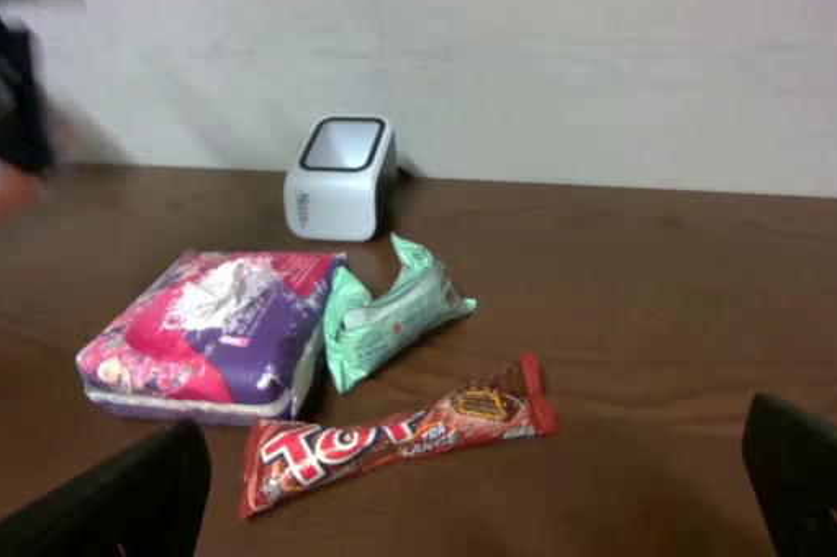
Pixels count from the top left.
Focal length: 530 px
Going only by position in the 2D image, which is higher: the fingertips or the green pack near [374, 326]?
the green pack near [374, 326]
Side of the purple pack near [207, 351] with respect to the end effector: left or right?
left
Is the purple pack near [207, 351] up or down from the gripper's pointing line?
down
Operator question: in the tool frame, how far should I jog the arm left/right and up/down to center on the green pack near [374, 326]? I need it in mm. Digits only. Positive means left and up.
+55, -102
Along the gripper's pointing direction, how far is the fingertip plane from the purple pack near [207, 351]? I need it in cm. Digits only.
16.8
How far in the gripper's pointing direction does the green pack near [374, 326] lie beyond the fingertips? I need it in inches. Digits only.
8.2
